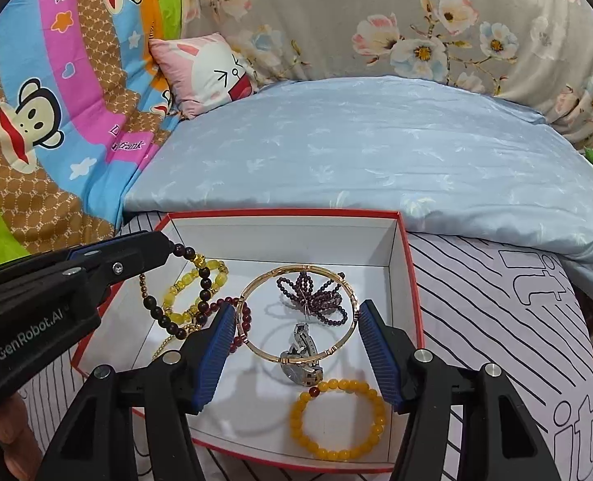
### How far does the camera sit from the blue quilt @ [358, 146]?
37.3 cm

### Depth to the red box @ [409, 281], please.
15.0 cm

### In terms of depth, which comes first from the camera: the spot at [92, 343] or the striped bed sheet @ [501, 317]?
the spot at [92, 343]

